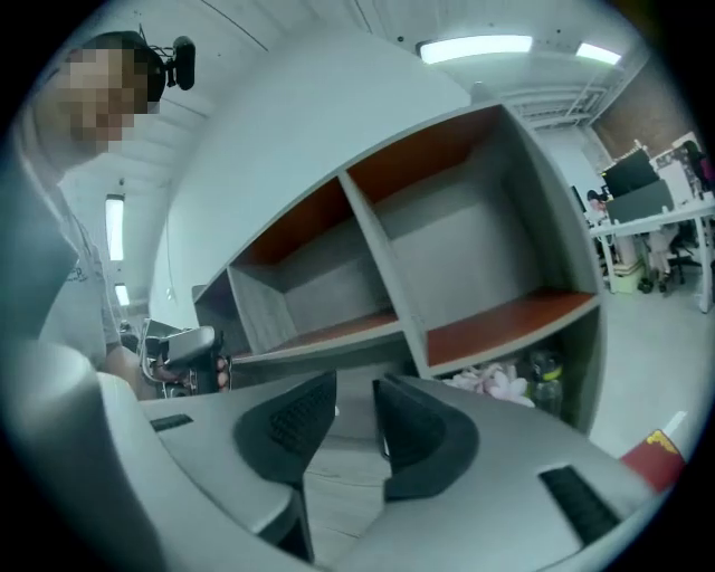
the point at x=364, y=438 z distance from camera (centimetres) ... 39
